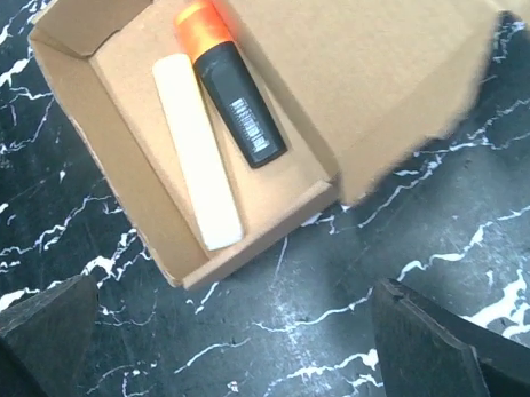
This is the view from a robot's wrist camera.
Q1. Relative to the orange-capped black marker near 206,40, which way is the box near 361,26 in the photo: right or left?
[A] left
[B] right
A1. B

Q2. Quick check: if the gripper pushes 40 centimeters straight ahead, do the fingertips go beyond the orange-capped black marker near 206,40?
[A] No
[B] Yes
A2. B

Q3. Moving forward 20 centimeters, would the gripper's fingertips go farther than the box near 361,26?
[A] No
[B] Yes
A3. B

